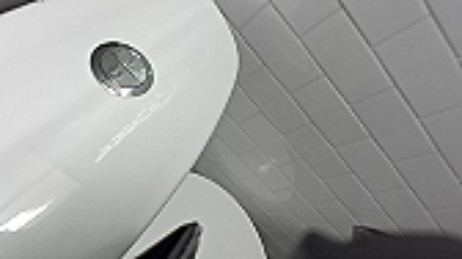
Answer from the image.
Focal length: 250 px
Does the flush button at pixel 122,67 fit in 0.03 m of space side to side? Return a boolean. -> false
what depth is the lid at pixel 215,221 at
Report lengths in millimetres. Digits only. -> 685
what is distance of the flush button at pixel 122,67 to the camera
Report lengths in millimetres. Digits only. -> 238
